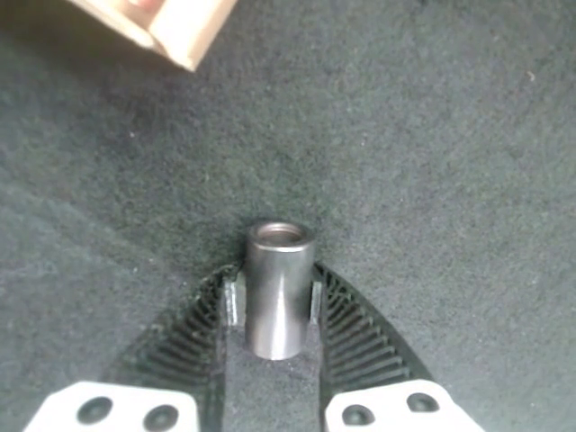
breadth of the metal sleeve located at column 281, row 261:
1.8 centimetres.
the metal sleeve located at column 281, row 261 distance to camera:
10.8 centimetres.
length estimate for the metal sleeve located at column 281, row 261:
3.9 centimetres.
